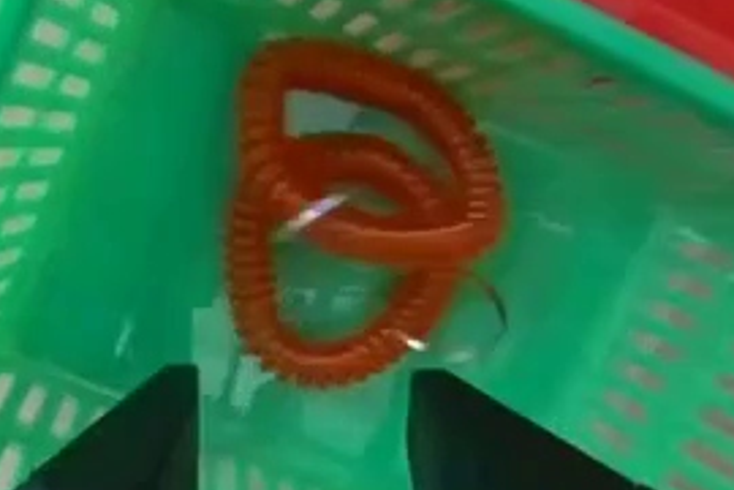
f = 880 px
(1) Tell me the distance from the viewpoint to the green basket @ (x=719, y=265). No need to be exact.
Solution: The estimated depth of the green basket @ (x=719, y=265) from the camera is 176 millimetres.
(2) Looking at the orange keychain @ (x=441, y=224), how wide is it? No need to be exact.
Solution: The estimated width of the orange keychain @ (x=441, y=224) is 51 millimetres.
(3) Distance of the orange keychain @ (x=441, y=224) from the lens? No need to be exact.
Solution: The distance between the lens and the orange keychain @ (x=441, y=224) is 170 millimetres.
